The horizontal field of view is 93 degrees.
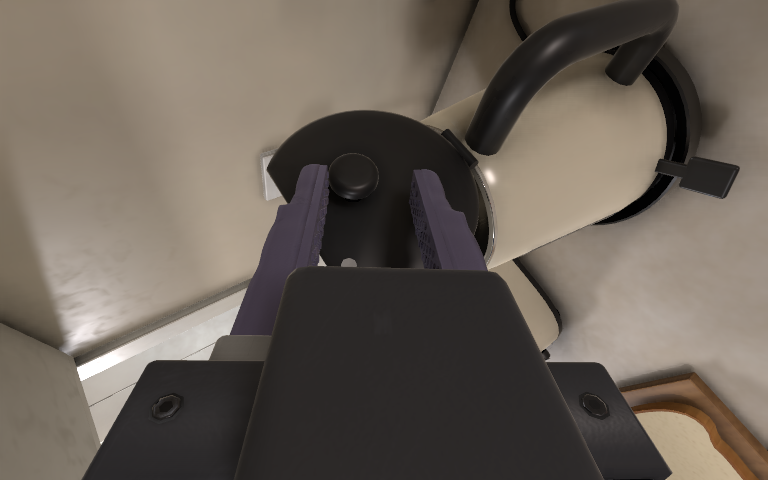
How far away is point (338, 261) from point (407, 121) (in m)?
0.099

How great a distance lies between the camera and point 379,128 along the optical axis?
0.692 feet

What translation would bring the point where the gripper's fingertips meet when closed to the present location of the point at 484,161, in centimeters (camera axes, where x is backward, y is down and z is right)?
(-5.6, -2.2, 6.8)

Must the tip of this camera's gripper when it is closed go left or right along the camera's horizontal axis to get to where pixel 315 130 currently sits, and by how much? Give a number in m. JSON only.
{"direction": "left", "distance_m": 0.033}

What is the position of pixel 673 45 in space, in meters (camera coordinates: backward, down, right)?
(-0.286, -0.152, 0.227)

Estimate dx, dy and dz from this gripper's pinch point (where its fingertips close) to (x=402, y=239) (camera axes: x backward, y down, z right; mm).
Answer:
(-13, 25, 15)

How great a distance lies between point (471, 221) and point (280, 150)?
11.1 cm

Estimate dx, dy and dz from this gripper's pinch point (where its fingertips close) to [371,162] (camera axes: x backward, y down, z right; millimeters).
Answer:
(-8, -12, 0)

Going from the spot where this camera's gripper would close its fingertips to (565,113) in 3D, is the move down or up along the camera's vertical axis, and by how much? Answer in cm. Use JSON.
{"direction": "up", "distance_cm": 6.1}

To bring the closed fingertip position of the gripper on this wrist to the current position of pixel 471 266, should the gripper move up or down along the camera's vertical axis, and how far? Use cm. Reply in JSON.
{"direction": "down", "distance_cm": 3.3}

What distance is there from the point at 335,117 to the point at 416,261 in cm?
10.1

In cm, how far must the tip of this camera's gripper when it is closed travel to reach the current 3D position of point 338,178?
1.5

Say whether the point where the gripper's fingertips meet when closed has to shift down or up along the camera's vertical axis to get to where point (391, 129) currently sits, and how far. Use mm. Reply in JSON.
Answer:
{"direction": "up", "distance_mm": 39}

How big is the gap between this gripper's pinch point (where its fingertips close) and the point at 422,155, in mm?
52

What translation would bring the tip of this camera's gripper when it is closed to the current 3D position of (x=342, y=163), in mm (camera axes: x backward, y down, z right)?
(-5, -11, -13)

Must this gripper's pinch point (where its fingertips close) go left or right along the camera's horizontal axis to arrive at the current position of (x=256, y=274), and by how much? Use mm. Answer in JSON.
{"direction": "left", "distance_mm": 27}

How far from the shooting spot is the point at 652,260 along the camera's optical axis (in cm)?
36.5

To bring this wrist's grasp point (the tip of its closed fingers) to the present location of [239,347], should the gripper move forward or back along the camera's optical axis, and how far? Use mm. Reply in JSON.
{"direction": "back", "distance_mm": 93}

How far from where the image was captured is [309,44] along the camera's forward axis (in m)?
0.340

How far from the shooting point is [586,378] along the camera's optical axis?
0.065 meters
